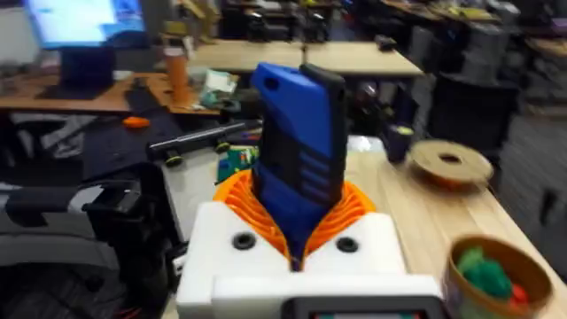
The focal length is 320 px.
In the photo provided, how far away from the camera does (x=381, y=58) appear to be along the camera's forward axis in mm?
2506

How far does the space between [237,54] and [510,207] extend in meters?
2.222

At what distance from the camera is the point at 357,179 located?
862mm

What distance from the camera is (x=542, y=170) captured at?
2.460 meters

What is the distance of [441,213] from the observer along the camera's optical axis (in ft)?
2.503

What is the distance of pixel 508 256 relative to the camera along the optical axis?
0.532 meters

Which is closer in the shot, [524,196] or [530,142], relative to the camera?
[524,196]

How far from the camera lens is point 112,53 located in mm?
1931

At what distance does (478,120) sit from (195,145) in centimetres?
188.4

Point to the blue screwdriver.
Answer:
(299, 151)

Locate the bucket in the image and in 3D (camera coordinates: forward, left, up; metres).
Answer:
(496, 275), at (0.482, -0.311, -0.178)

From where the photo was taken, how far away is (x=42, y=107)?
1616 mm

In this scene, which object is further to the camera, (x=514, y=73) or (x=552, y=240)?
(x=514, y=73)

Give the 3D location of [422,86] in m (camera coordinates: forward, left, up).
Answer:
(4.194, -1.744, 0.896)

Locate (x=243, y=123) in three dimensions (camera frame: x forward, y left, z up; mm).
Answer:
(428, 58, 42)

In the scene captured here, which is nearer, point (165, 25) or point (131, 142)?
point (131, 142)

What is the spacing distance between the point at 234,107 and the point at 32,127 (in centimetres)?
116.7

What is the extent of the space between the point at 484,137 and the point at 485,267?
1622 mm

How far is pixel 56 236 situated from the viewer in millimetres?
471
